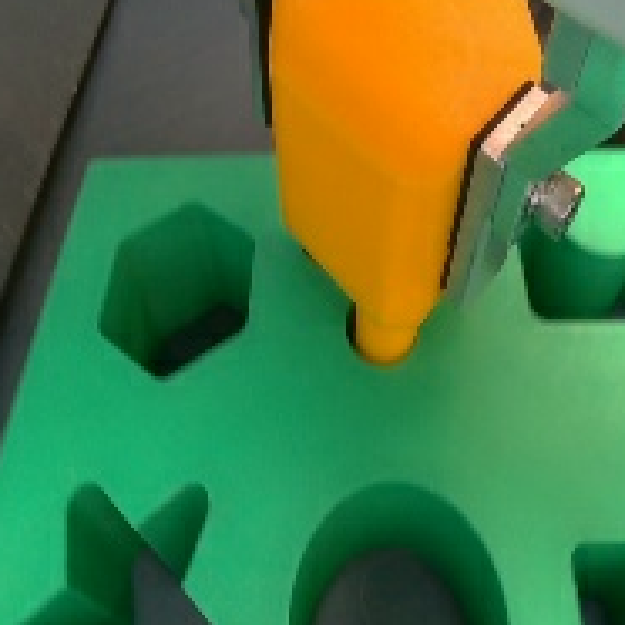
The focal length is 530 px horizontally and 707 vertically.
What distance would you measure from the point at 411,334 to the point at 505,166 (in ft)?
0.188

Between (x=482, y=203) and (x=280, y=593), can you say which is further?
(x=280, y=593)

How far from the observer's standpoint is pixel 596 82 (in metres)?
0.083

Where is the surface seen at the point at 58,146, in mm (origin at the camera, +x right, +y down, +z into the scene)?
(-134, -66, 280)

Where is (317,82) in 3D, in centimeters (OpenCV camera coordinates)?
(0.1, -4.0, 12.0)

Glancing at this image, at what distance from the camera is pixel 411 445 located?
0.474 feet

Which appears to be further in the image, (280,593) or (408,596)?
(408,596)

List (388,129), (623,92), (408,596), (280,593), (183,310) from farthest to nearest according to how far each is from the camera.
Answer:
(183,310)
(408,596)
(280,593)
(388,129)
(623,92)

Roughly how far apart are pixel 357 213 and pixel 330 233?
0.65 inches

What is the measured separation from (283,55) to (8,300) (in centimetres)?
17.6

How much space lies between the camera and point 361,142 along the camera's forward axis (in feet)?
0.371

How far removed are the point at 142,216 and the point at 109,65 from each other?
6.11 inches

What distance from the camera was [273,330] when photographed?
164 mm

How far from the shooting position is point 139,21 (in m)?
0.321

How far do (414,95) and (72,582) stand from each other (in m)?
0.125

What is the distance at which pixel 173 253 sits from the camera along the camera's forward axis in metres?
0.198

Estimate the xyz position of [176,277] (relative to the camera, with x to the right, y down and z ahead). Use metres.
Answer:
(-0.052, -0.010, 0.206)

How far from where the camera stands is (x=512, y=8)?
127mm

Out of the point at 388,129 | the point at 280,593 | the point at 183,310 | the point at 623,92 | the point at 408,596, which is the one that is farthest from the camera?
the point at 183,310

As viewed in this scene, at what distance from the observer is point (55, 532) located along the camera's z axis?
0.469ft

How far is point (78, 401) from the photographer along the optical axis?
0.159 meters

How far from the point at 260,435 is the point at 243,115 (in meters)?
0.167

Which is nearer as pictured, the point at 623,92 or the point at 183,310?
the point at 623,92
